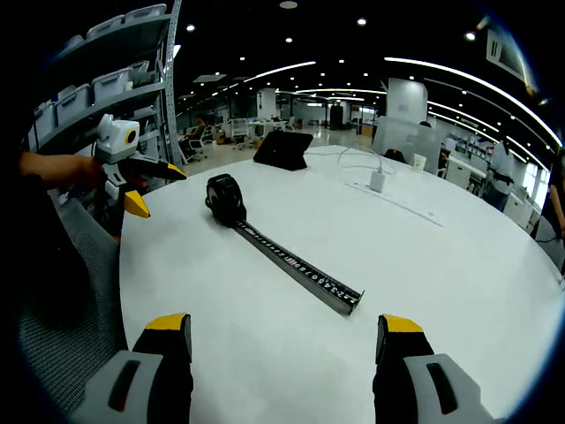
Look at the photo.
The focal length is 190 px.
<question>From where this photo was taken, how far away is the surface at (337,314)?</question>
<answer>0.185 metres</answer>
<question>Estimate how far the surface at (341,256) lies from the black tape measure case @ (227,199) in the physical scene.</question>
<answer>0.207 metres</answer>
<question>Now find how far the surface at (337,314) is from the surface at (432,244).</question>
<answer>0.249 metres</answer>
